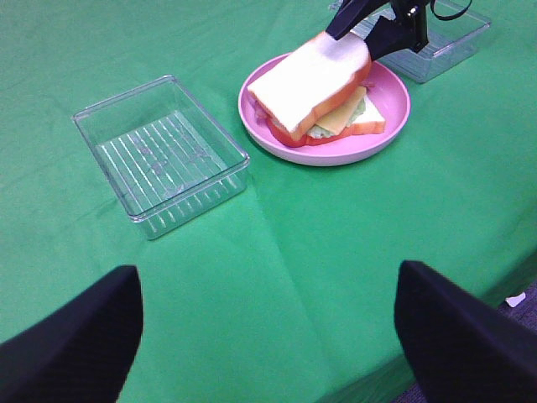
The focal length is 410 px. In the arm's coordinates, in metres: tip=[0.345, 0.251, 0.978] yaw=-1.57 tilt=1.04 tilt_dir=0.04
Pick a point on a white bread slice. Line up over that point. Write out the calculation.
White bread slice: pixel (314, 80)
Going straight down, the gripper lands: below the image
Gap right in the image ~ 0.048 m
Gap up in the image ~ 0.349 m
Image right, in the arm's axes = (cos(yaw), sin(yaw)) = (cos(-1.57), sin(-1.57)) = (0.001, -1.000)
Image up, in the arm's axes = (-sin(yaw), cos(yaw)) = (1.000, 0.001)
Move = gap right * image right + gap up * image up = 0.048 * (0.001, -1.000) + 0.349 * (1.000, 0.001) = (0.349, -0.048) m
New position = tip + move = (0.345, 0.251) + (0.349, -0.048) = (0.694, 0.203) m
Distance to move = sqrt(0.349**2 + (-0.048)**2) = 0.352 m
Lined up before the move (within 0.02 m)? 0.352 >= 0.02, so no
